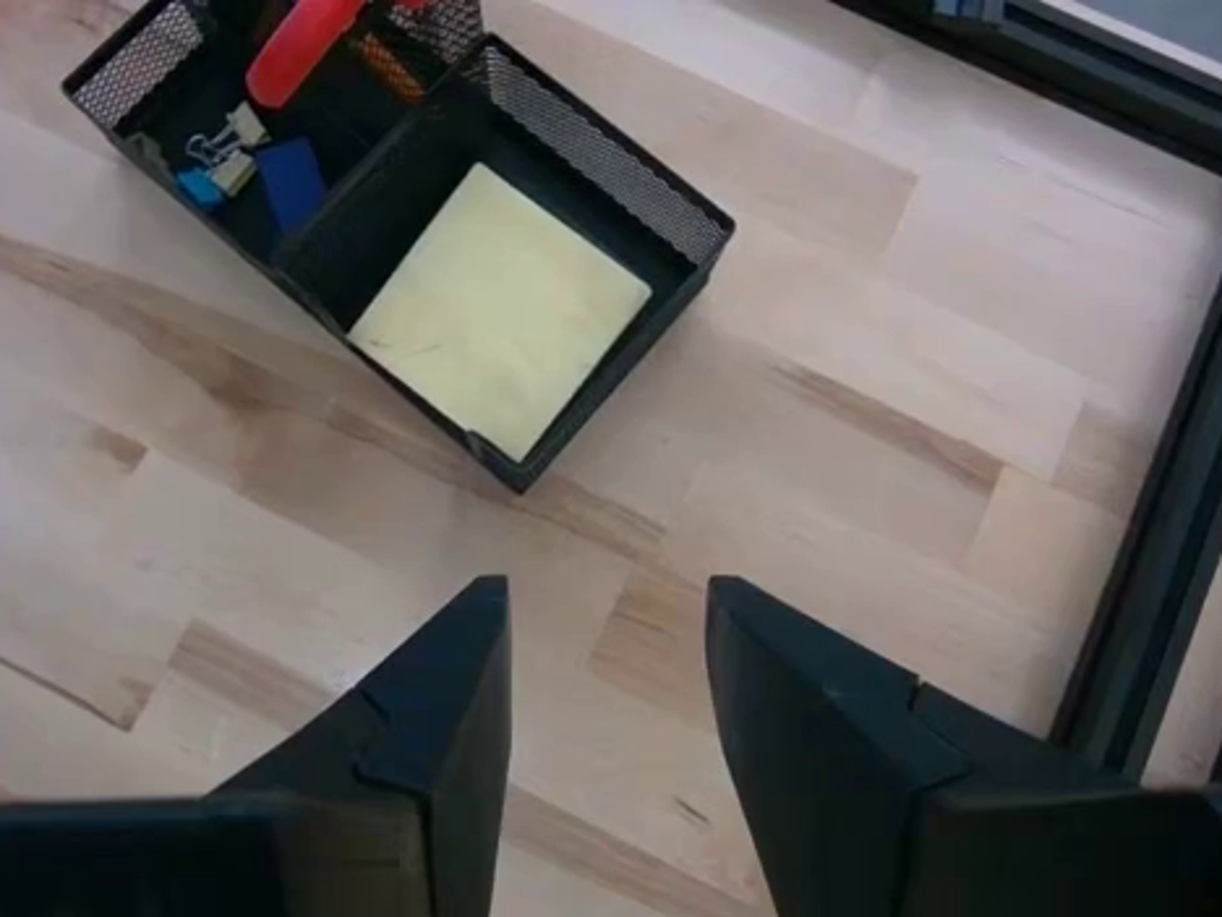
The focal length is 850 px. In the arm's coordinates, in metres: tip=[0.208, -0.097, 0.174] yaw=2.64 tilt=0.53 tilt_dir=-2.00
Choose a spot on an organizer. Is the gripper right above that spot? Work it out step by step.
Organizer: at (489, 113)
Where the gripper would land: (599, 611)
Gap right in the image: about -0.039 m
Gap up in the image: about 0.176 m
Image right, in the arm's axes = (cos(yaw), sin(yaw)) = (cos(2.64), sin(2.64)) = (-0.877, 0.481)
Image up, in the arm's axes = (-sin(yaw), cos(yaw)) = (-0.481, -0.877)
Move = gap right * image right + gap up * image up = -0.039 * (-0.877, 0.481) + 0.176 * (-0.481, -0.877) = (-0.050, -0.173) m
Target = tip + move = (0.208, -0.097) + (-0.050, -0.173) = (0.158, -0.270) m
Distance to move = sqrt((-0.050)^2 + (-0.173)^2) = 0.180 m
Lined up (within 0.02 m)? 0.180 >= 0.02, so no
